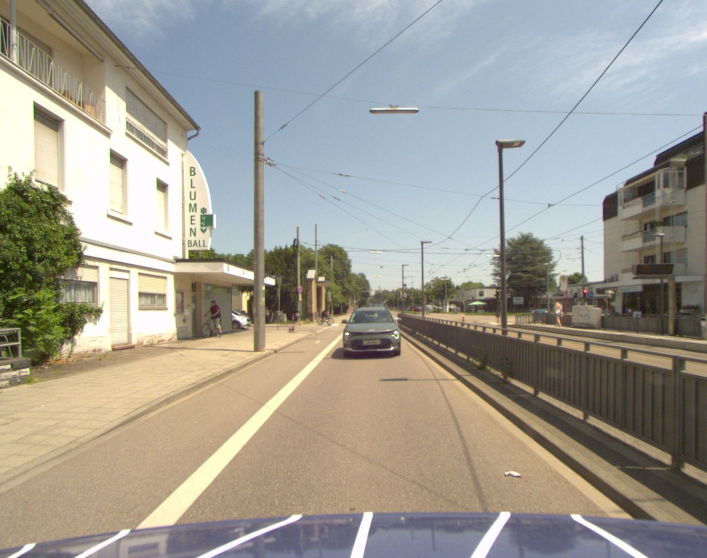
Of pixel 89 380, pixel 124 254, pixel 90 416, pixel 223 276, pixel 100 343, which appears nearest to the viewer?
pixel 90 416

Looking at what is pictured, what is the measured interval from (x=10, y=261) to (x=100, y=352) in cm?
462

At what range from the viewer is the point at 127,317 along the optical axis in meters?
14.5

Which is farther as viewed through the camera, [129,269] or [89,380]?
[129,269]

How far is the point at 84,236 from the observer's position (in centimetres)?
1250

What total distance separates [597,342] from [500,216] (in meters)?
14.8

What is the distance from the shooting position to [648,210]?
1226 inches

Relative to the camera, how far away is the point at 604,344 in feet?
59.6

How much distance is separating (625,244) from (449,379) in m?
32.8

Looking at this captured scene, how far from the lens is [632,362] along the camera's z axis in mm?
12254

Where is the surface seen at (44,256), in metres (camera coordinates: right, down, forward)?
(-7.49, -0.50, 10.23)

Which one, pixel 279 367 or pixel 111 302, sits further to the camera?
pixel 111 302

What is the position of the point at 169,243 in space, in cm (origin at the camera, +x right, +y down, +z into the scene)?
(-774, -140, 1764)

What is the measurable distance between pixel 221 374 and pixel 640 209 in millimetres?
35120

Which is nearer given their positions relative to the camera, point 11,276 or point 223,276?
point 11,276

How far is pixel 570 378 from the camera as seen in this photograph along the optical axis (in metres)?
4.95

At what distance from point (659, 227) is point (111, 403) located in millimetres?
35672

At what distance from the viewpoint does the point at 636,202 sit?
32.3 metres

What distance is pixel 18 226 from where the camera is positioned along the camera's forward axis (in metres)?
9.50

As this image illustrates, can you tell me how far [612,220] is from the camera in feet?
127

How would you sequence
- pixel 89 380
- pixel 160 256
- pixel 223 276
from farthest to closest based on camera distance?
pixel 223 276
pixel 160 256
pixel 89 380

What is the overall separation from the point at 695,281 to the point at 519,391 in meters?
30.1

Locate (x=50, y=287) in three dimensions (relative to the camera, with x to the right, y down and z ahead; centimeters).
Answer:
(-764, 25, 1058)
